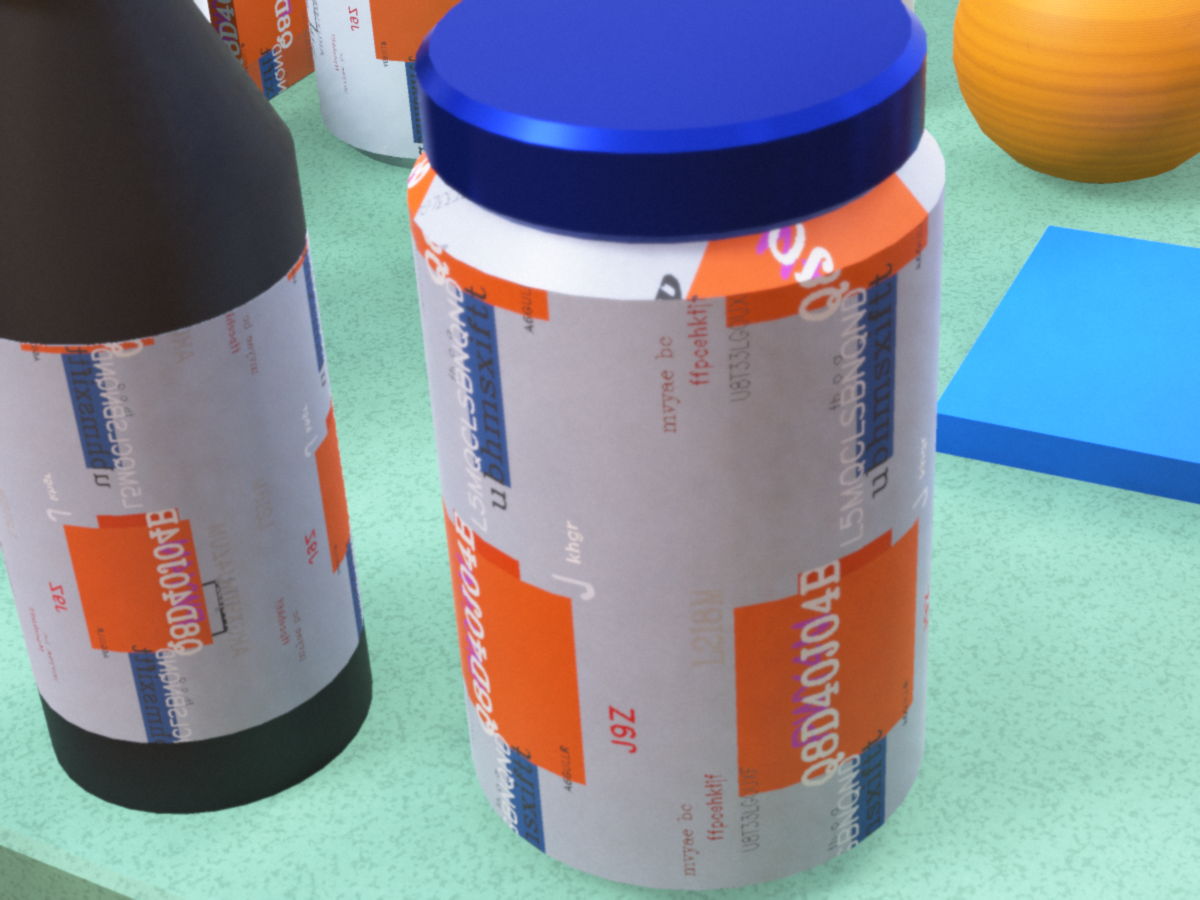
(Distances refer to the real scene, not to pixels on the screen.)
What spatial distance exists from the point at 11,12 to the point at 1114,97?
0.884 ft

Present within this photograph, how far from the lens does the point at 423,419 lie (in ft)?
1.419

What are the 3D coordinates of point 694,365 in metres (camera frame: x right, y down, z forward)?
(0.012, -0.010, 0.259)

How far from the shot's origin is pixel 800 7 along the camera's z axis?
0.911 ft

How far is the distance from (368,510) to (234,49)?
0.201 metres

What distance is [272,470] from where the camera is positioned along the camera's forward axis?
1.023ft

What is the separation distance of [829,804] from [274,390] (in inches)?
3.95

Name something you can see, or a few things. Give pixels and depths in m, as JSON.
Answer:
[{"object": "jar", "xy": [684, 419], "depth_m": 0.264}]

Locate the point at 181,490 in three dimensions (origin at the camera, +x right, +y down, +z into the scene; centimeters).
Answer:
(-6.0, 0.6, 30.4)

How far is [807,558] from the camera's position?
0.917ft

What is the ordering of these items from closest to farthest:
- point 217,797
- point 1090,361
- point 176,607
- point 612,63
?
point 612,63 → point 176,607 → point 217,797 → point 1090,361

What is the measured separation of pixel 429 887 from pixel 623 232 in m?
0.117

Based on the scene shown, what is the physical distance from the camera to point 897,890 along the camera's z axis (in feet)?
1.029

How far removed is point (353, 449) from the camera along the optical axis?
0.424 m

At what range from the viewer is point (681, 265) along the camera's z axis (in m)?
0.255

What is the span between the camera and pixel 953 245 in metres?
0.483

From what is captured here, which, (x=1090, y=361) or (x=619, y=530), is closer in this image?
(x=619, y=530)

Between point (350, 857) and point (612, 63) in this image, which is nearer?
point (612, 63)
